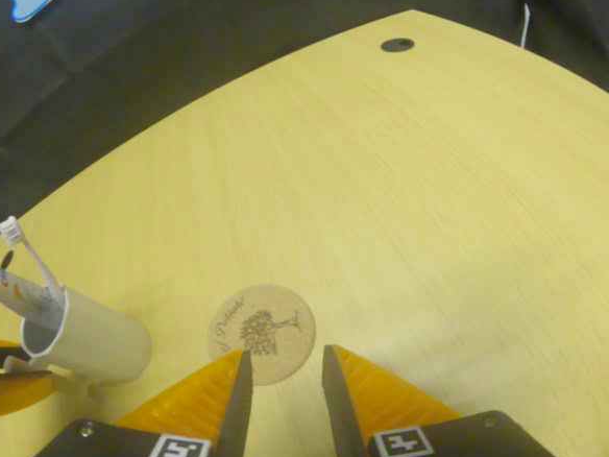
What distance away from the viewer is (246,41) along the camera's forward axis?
517 millimetres

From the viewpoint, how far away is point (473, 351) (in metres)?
0.197

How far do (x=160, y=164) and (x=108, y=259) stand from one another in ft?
0.630

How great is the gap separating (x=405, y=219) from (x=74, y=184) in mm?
659

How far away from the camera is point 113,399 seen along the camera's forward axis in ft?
0.844

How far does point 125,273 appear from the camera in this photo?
36.1 cm

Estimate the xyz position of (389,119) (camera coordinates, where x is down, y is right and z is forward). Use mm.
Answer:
(-141, 100, 360)

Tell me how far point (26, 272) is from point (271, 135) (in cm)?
52.0

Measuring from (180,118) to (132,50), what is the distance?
0.177m

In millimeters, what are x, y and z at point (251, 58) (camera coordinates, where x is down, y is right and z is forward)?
(-362, -94, 551)

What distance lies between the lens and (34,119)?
47.7cm

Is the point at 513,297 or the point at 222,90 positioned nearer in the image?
the point at 513,297

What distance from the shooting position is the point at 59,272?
0.415m

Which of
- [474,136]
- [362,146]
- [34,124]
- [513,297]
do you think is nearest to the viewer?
[513,297]

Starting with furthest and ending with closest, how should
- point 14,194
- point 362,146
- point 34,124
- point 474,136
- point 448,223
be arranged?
point 14,194, point 34,124, point 362,146, point 474,136, point 448,223

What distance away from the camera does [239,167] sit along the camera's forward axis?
0.403m

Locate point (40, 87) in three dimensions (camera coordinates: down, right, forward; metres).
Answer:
(-0.301, -0.498, 0.432)

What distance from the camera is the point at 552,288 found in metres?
0.196

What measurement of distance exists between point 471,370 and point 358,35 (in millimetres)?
617

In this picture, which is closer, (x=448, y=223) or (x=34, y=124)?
(x=448, y=223)

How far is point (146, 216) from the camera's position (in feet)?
1.362

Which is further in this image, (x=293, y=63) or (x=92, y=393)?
(x=293, y=63)

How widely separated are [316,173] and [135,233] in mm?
253
